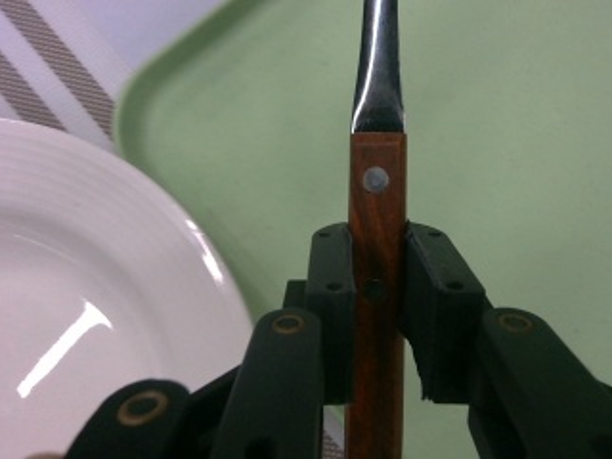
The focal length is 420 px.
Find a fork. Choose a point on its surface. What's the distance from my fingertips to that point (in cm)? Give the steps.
Where the fingertips would meet: pixel (377, 257), depth ≈ 11.4 cm
Fork: pixel (377, 205), depth ≈ 9.0 cm
Forward = object depth − fingertip depth = 9.0 − 11.4 = -2.4 cm
Right of the fingertips ≈ -0.2 cm
Down from the fingertips ≈ -1.3 cm
Total distance = √(forward² + right² + down²) = √((-2.4)² + (-0.2)² + (-1.3)²) = 2.7 cm
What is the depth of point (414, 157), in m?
0.187
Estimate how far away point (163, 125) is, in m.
0.179
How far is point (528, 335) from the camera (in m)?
0.067
